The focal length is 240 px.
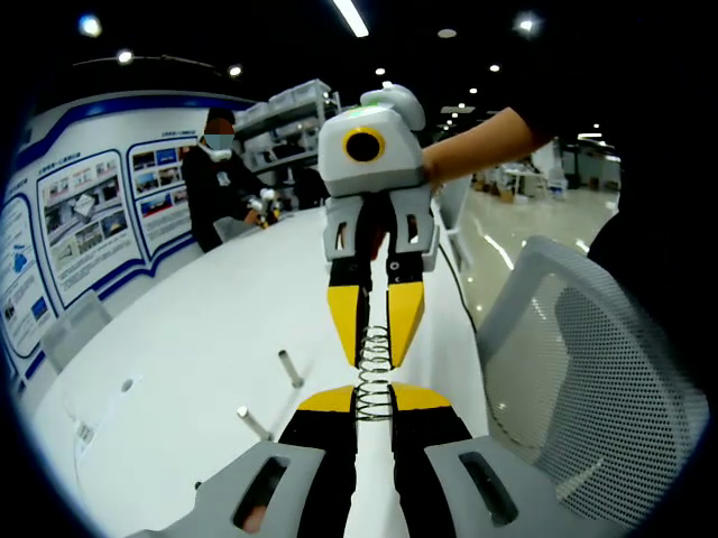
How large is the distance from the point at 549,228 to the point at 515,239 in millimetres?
781

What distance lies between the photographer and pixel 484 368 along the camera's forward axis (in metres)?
0.280

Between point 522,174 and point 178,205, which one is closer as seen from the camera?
point 178,205

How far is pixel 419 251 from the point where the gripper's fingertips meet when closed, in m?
0.083

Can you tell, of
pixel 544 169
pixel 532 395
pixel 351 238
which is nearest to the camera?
pixel 351 238

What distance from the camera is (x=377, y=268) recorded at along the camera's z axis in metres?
0.569

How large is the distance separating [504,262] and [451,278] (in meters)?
1.855

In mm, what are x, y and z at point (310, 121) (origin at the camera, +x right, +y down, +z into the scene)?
(-728, -2005, 2590)

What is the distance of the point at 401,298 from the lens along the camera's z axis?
0.130m

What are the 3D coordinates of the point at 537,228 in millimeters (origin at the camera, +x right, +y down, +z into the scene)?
(2314, -625, 2544)

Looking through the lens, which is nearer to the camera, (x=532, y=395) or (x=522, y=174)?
(x=532, y=395)

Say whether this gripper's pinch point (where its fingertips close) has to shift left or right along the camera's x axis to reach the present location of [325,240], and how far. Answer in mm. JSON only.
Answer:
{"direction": "left", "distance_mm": 32}

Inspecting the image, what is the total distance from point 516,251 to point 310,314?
2.365 meters

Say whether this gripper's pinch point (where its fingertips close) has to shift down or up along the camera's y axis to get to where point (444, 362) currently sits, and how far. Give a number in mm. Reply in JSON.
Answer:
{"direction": "down", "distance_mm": 54}

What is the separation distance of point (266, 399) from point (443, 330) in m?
0.267

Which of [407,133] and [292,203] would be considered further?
[292,203]

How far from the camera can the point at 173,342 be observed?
37.9 cm

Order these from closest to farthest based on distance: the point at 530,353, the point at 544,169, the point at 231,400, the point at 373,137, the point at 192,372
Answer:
the point at 373,137
the point at 530,353
the point at 231,400
the point at 192,372
the point at 544,169

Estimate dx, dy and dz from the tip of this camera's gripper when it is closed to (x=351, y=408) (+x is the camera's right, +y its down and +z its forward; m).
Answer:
(-0.009, -0.008, -0.036)

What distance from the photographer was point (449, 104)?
13.856 feet

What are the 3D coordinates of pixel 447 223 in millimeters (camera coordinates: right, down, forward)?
(383, -240, 1059)

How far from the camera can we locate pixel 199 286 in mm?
652

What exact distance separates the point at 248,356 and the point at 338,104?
8.948 ft

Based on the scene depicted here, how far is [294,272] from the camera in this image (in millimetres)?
620

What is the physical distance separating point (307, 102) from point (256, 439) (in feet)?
8.297

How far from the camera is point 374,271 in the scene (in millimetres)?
551

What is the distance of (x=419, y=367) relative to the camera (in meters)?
0.280
